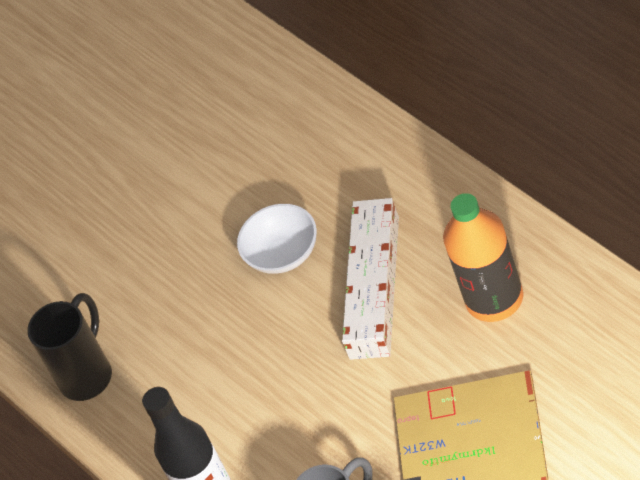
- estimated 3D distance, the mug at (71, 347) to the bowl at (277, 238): 0.30 meters
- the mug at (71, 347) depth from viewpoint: 2.87 meters
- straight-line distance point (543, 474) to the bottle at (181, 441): 0.39 meters
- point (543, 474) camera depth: 2.72 meters
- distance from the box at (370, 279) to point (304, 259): 0.10 meters
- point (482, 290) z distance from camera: 2.82 meters
